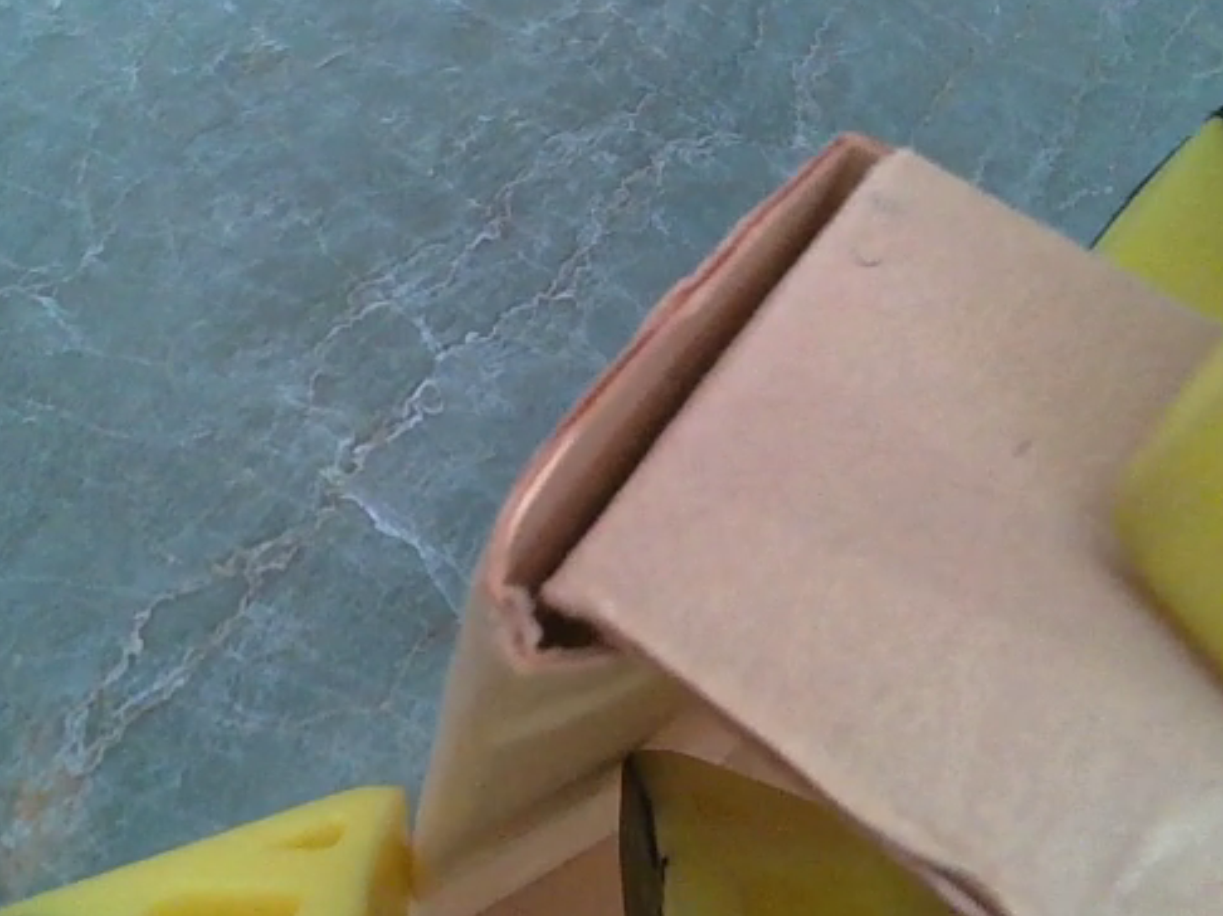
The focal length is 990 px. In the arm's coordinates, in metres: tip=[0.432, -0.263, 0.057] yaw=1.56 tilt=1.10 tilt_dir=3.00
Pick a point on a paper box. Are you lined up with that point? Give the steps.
Paper box: pixel (809, 552)
Spot straight below the gripper: (516, 806)
Offset right in the picture ≈ 0.005 m
Offset up in the picture ≈ 0.000 m
Picture right, in the arm's axes = (cos(yaw), sin(yaw)) = (cos(1.56), sin(1.56)) = (0.011, 1.000)
Picture up, in the arm's axes = (-sin(yaw), cos(yaw)) = (-1.000, 0.011)
Move = offset right × picture right + offset up × picture up = 0.005 × (0.011, 1.000) + 0.000 × (-1.000, 0.011) = (0.000, 0.005) m
Goal = tip + move = (0.432, -0.263) + (0.000, 0.005) = (0.432, -0.258) m
Length of the move = √(0.000² + 0.005²) = 0.005 m
Lined up (within 0.02 m)? 0.005 < 0.02, so yes
